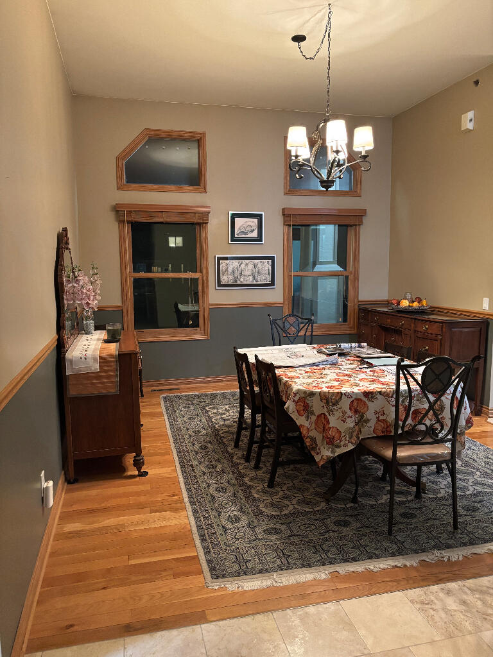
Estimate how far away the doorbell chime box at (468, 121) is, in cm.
507.6
